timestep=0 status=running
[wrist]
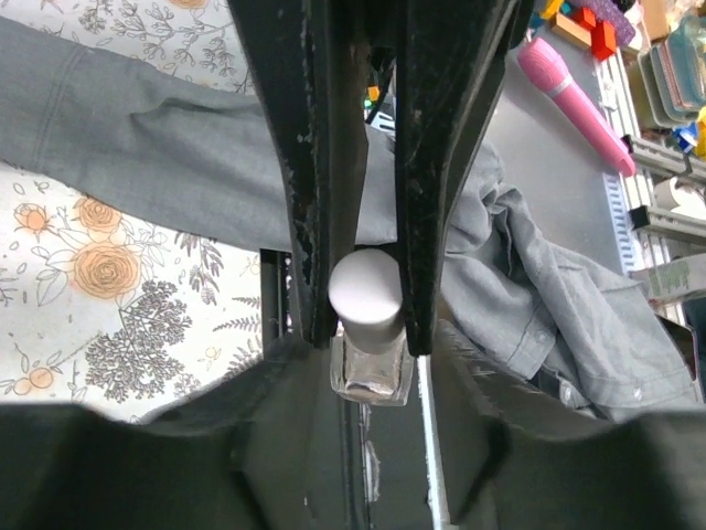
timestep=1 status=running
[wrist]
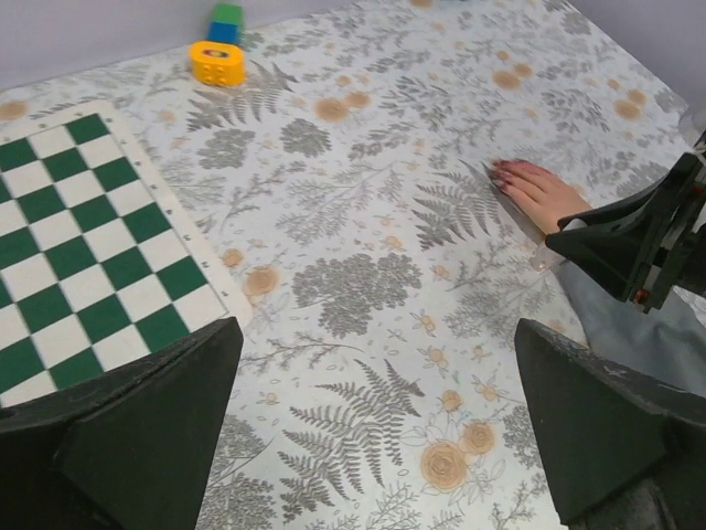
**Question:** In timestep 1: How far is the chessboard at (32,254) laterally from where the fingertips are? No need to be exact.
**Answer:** left by 323 mm

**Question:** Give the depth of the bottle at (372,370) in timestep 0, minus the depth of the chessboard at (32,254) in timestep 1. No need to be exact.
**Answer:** -320 mm

